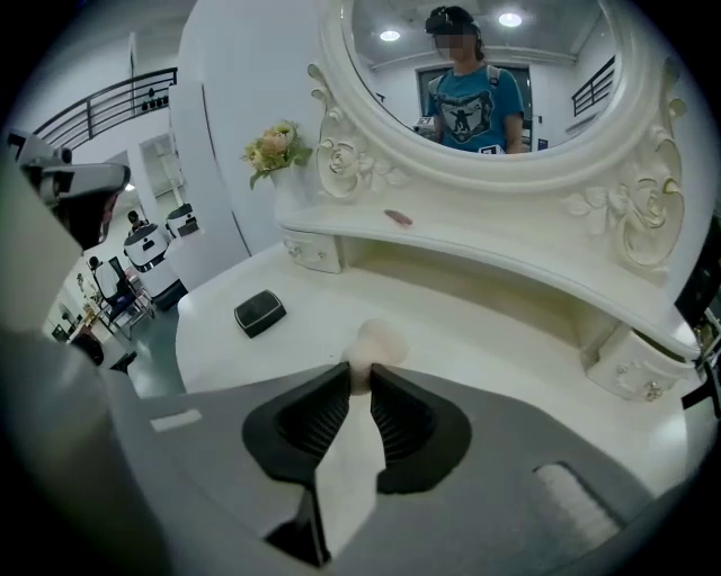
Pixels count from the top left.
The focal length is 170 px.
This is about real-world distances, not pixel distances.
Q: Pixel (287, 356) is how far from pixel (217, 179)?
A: About 57.1 inches.
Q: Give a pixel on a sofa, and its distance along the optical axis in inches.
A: Sofa not found.
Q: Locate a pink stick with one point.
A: (397, 217)
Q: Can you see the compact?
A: Yes.
